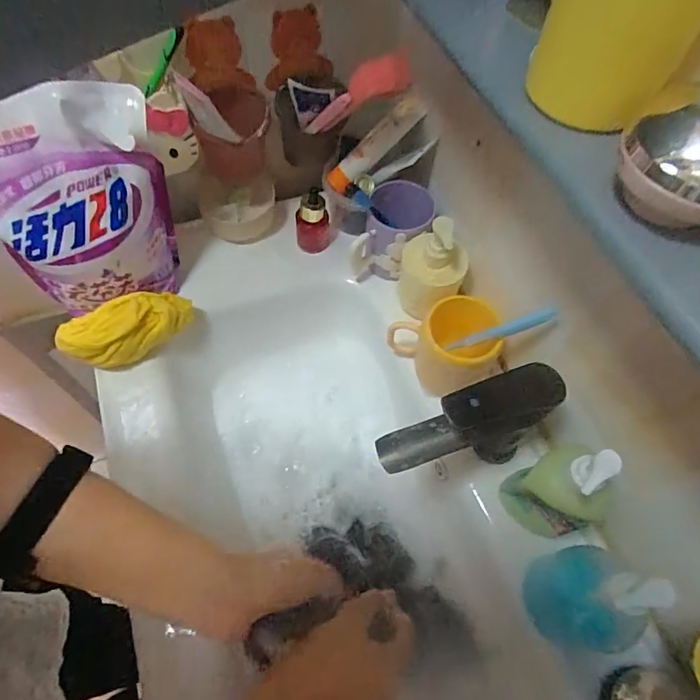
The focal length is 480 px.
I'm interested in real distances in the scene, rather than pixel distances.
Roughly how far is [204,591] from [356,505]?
30.6 cm

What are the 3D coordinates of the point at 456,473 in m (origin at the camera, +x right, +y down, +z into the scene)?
(0.128, 0.148, 0.579)

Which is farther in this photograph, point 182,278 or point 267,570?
point 182,278

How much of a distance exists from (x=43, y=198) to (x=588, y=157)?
0.503 meters

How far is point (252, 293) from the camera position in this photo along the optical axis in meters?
0.683

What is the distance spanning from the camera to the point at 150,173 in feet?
1.769

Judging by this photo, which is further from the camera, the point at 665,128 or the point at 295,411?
the point at 295,411

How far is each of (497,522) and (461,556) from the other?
59 millimetres

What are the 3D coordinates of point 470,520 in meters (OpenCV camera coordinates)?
(0.142, 0.202, 0.571)

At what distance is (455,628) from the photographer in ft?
1.772

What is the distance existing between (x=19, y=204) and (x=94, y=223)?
0.221ft

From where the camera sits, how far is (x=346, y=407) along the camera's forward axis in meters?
0.665

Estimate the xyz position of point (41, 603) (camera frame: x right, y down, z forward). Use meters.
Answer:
(-0.249, 0.205, 0.390)

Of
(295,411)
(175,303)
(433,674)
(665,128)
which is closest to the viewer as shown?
(665,128)

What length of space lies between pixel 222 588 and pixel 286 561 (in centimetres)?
4.9

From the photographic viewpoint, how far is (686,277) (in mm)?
276

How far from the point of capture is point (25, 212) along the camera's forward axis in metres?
0.493

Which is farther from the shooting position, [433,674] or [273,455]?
[273,455]

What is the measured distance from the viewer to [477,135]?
0.528 metres

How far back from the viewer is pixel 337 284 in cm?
69.0

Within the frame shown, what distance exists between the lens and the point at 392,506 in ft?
1.982

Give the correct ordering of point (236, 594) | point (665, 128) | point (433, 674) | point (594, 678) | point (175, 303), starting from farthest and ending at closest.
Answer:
point (175, 303) → point (433, 674) → point (594, 678) → point (236, 594) → point (665, 128)

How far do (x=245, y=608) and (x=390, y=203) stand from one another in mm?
503
